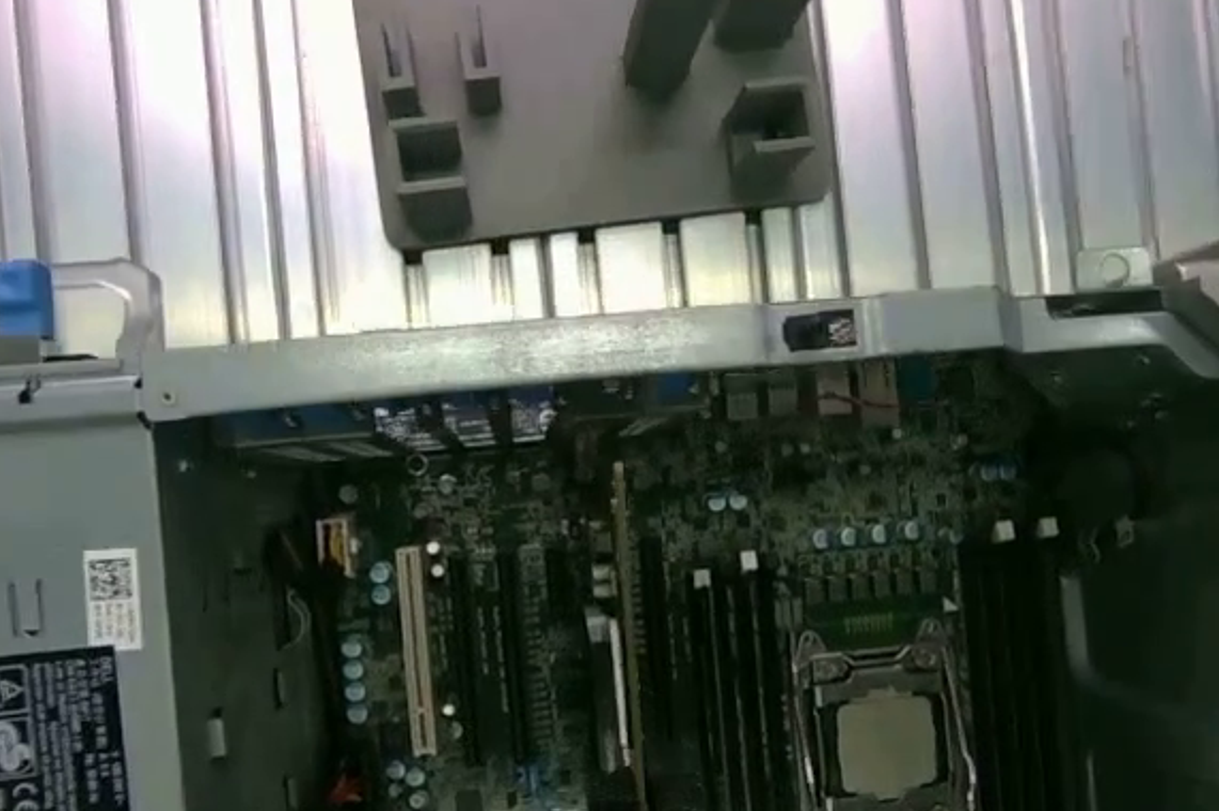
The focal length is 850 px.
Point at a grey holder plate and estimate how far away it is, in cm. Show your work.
Pixel: (511, 129)
Edges: (369, 108), (812, 55)
Size in the image = √((812 - 369)² + (108 - 55)²) = 446 px
Real size ≈ 20.6 cm
Depth = focal length · real size / size in the image = 850 · 20.6 / 446 = 39.3 cm
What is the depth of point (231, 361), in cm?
20.8
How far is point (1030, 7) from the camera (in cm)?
40.8
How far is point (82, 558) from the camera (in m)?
0.209
